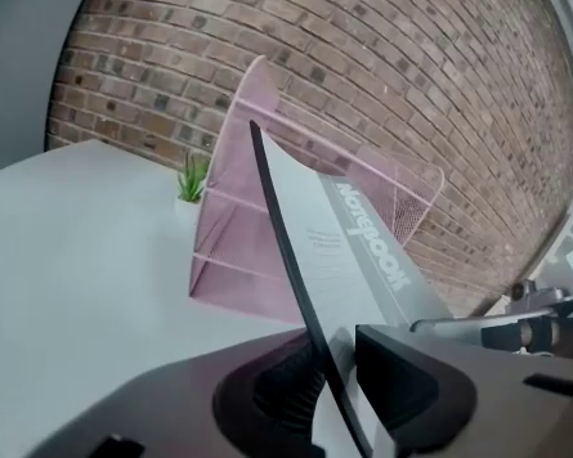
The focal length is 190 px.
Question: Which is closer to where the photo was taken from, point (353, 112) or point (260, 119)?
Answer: Point (260, 119).

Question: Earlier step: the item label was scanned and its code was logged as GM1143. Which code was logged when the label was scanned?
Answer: The logged code was GM1143.

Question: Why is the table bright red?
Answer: It's actually white, not red.

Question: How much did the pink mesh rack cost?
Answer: I can't tell its price from the photo.

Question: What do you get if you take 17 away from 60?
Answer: You get 43.

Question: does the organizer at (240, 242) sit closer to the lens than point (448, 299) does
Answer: Yes.

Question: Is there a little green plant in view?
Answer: Yes, there's a small green plant on the table.

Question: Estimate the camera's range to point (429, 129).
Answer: 49.3 cm.

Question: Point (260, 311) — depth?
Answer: 27.6 cm.

